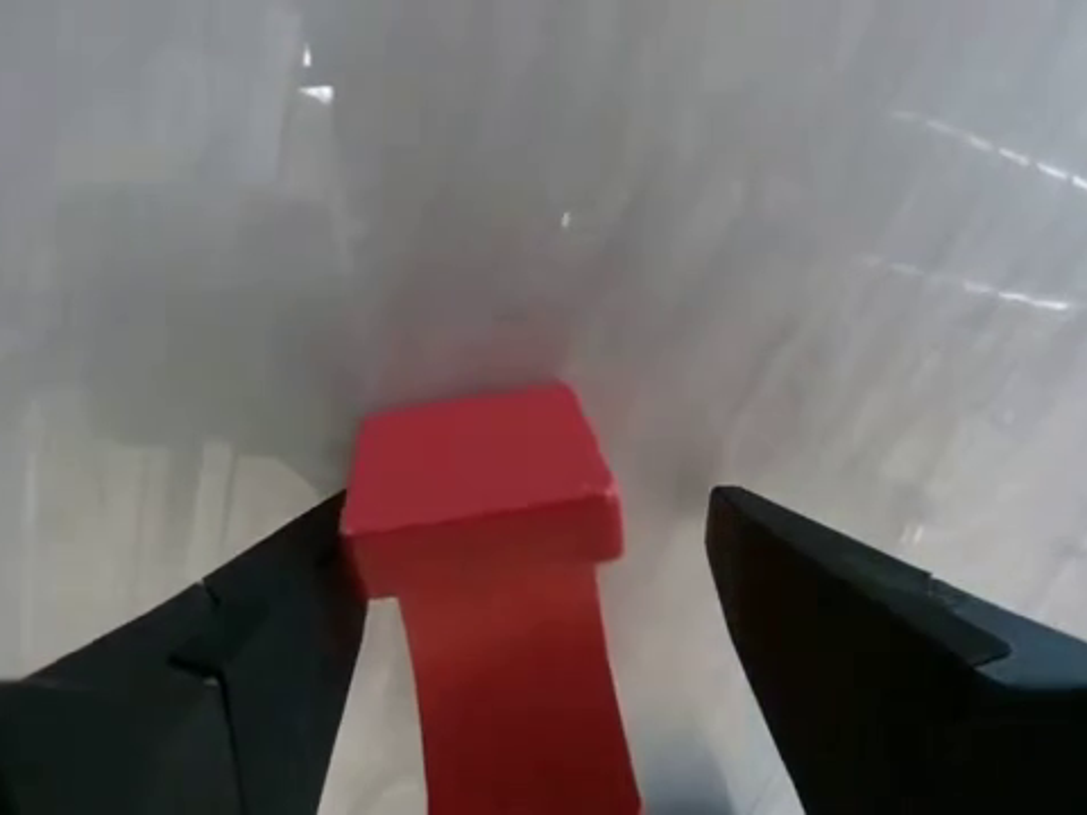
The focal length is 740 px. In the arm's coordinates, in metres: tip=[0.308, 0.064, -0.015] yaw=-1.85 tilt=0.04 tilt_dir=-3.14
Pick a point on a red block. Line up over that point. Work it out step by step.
Red block: pixel (481, 481)
Spot straight below the gripper: (557, 525)
Error right in the image ≈ -0.012 m
Error up in the image ≈ 0.019 m
Image right, in the arm's axes = (cos(yaw), sin(yaw)) = (cos(-1.85), sin(-1.85)) = (-0.276, -0.961)
Image up, in the arm's axes = (-sin(yaw), cos(yaw)) = (0.961, -0.276)
Move = error right × image right + error up × image up = -0.012 × (-0.276, -0.961) + 0.019 × (0.961, -0.276) = (0.022, 0.006) m
New position = tip + move = (0.308, 0.064) + (0.022, 0.006) = (0.330, 0.070) m
Length of the move = √(0.022² + 0.006²) = 0.023 m
Lined up before moving (within 0.02 m)? 0.023 ≥ 0.02, so no
